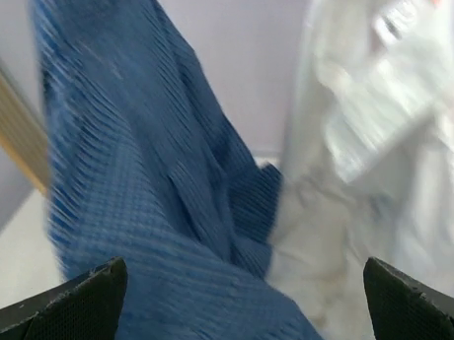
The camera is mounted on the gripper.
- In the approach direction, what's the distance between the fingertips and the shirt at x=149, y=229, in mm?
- Estimated 55 mm.
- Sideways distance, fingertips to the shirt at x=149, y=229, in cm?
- From here, 5.5 cm to the left.
